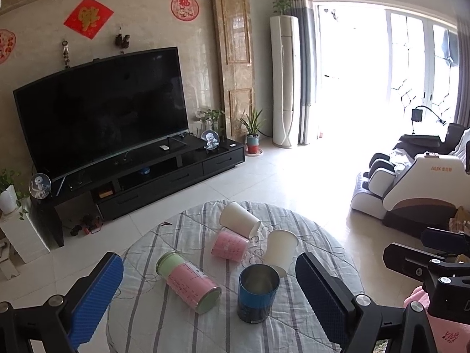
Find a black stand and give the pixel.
[148, 174]
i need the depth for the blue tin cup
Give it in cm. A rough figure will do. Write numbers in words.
thirty-three centimetres
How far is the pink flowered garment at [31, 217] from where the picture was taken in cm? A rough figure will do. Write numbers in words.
no pink flowered garment in view
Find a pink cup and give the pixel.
[229, 244]
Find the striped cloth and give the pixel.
[212, 342]
